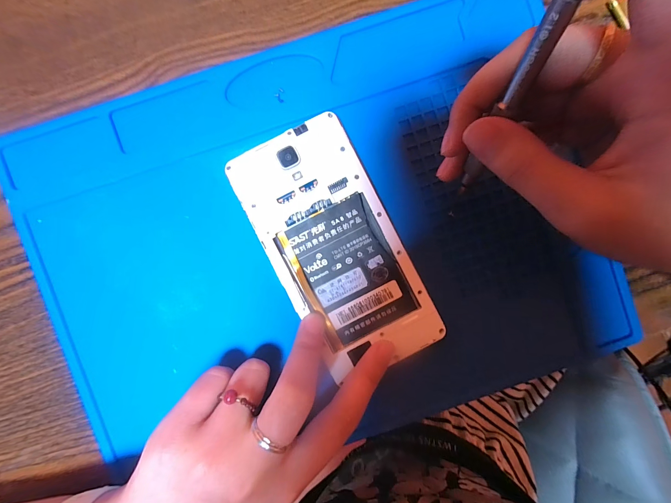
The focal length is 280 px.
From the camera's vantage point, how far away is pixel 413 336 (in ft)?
0.514

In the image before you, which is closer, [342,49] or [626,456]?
[342,49]

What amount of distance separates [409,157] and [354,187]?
38mm

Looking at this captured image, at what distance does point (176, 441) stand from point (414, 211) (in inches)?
6.34

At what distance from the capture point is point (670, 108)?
0.079m

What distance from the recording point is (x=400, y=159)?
0.538 ft

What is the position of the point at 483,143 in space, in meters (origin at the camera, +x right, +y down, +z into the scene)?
(0.059, -0.043, 0.113)

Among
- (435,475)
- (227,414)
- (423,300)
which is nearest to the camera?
(227,414)

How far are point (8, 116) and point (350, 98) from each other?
0.194 meters

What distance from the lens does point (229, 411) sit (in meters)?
0.127

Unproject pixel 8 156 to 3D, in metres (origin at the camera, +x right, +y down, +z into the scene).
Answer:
(-0.182, -0.053, 0.158)

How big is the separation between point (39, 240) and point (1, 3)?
0.133m

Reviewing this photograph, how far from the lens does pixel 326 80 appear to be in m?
0.162

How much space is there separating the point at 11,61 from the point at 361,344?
0.252 metres

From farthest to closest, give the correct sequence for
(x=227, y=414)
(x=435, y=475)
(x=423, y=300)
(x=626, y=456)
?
(x=626, y=456) > (x=435, y=475) > (x=423, y=300) > (x=227, y=414)

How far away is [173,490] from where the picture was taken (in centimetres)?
11.7

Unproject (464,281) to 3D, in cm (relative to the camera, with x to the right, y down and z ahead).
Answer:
(7.6, 1.7, 16.7)

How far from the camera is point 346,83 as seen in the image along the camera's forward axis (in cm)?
16.2

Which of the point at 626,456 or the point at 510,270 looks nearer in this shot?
the point at 510,270

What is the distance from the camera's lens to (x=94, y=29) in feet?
0.526

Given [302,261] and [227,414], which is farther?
[302,261]

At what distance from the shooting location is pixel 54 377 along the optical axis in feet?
0.541

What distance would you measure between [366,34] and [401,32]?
0.020 metres
